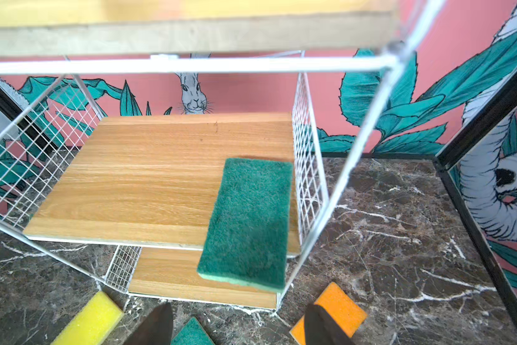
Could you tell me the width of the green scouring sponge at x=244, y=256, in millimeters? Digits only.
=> 68
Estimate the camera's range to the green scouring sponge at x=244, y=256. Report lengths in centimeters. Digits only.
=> 17.1
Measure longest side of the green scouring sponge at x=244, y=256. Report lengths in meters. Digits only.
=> 0.115
